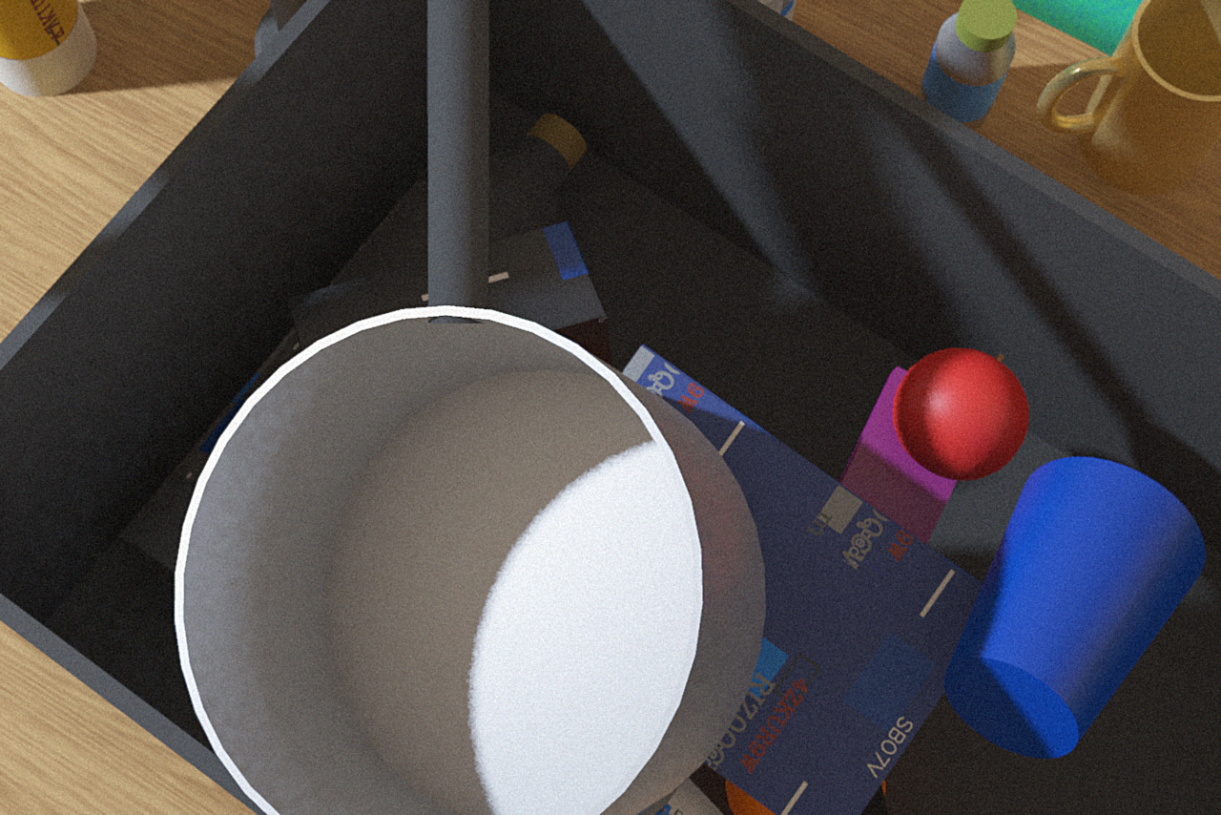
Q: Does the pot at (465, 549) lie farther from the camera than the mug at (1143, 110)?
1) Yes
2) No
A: 2)
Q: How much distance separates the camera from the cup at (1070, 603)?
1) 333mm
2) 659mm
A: 2)
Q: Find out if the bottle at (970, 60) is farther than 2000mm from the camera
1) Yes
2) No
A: 2)
